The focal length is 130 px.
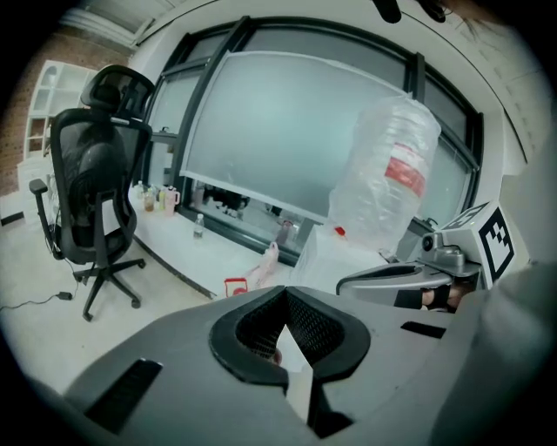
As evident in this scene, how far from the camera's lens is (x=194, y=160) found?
0.980 meters

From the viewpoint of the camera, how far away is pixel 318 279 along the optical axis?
1.041 ft

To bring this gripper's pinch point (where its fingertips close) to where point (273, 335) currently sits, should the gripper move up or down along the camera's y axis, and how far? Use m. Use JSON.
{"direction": "down", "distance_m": 0.034}

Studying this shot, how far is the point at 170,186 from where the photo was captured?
2.914 feet

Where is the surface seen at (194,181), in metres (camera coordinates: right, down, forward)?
(-0.870, -0.403, 1.158)

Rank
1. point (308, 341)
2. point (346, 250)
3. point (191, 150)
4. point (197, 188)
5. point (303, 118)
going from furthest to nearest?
point (197, 188) > point (191, 150) > point (303, 118) > point (346, 250) > point (308, 341)

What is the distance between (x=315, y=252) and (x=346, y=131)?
83.9 centimetres

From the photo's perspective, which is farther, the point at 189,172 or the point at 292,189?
the point at 189,172

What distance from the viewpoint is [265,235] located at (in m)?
1.119

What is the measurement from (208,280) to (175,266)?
13.48 inches

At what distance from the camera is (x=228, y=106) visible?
80.0 centimetres

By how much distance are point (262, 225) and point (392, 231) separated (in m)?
0.921

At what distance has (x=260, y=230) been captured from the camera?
1113 mm

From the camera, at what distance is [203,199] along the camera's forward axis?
1.173 metres

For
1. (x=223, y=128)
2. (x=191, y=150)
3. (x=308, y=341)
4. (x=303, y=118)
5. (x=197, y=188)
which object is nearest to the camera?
(x=308, y=341)

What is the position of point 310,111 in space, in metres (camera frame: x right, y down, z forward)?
(0.196, -0.740, 0.717)

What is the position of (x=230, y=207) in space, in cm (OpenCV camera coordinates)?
(-45.1, -12.3, 112.3)

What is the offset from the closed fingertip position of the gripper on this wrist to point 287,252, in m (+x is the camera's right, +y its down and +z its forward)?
(0.046, 0.196, 0.942)

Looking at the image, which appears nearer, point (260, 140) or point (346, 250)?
point (346, 250)

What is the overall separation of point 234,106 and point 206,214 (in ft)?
3.200

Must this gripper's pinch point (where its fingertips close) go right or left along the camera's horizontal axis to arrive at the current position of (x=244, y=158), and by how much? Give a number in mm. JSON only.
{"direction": "left", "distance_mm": 272}

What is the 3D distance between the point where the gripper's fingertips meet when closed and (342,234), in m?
0.306

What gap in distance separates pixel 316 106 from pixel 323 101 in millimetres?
65

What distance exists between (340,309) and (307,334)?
31 millimetres

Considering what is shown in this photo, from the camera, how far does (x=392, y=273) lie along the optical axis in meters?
0.122

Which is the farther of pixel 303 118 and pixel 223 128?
pixel 223 128

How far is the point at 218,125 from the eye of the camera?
85.8 cm
